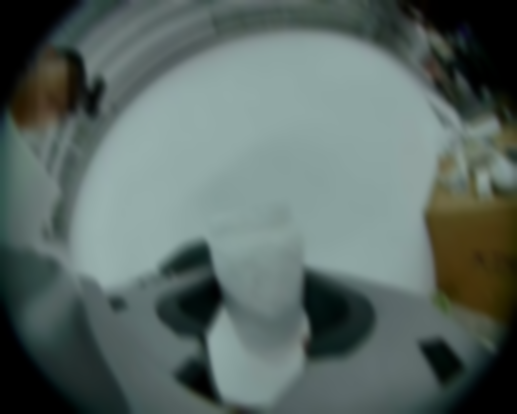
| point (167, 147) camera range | 37 cm. |
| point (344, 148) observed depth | 33 cm. |
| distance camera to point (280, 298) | 8 cm. |
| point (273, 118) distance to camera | 36 cm. |
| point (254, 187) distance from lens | 34 cm. |
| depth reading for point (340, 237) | 31 cm. |
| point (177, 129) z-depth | 38 cm. |
